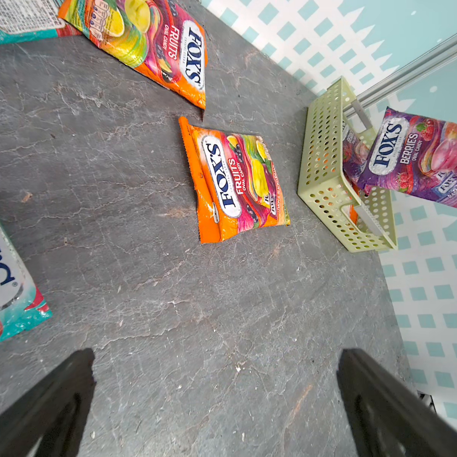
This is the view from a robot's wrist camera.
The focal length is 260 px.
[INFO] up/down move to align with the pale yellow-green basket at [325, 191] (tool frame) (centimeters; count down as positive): +5.7
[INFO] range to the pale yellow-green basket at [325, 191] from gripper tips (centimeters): 37.5
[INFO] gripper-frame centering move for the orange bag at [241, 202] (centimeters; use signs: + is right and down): [+3.5, +3.4]
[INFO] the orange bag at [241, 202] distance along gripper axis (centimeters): 22.8
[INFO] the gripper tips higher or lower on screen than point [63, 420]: higher
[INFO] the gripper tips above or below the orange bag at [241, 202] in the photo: below
